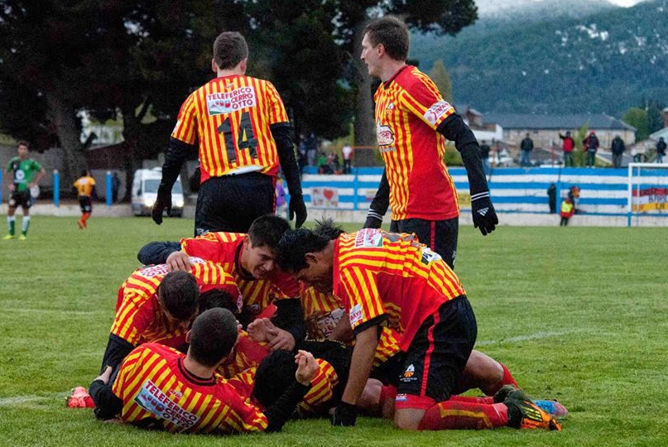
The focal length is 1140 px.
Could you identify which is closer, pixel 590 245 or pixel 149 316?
pixel 149 316

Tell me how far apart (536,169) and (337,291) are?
3672 centimetres

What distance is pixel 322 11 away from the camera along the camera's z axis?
4686cm

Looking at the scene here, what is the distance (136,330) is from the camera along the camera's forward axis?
239 inches

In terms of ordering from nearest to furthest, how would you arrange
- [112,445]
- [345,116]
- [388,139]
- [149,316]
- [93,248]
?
[112,445]
[149,316]
[388,139]
[93,248]
[345,116]

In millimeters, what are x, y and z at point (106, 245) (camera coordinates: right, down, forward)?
(-4654, 448, 23171)

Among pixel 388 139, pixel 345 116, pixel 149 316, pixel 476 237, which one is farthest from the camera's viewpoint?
pixel 345 116

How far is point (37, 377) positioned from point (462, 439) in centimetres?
323

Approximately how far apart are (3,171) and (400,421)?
55502mm

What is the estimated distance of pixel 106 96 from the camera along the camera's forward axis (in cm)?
5214

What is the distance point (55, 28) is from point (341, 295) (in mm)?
47169

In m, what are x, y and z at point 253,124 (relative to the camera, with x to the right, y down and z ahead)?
(-0.55, -0.68, 7.80)

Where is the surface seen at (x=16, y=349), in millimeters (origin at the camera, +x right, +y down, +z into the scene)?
(-2428, 966, 8663)

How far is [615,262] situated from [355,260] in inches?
546

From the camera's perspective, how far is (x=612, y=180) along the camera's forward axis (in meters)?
39.6

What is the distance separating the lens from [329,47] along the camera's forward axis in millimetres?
47040

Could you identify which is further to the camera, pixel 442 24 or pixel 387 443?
pixel 442 24

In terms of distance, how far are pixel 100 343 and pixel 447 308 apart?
4.06 meters

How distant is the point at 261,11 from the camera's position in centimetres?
4725

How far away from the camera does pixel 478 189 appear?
22.5ft

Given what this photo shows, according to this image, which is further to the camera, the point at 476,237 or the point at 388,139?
the point at 476,237

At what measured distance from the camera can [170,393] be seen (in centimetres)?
540

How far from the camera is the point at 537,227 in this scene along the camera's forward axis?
3716 centimetres
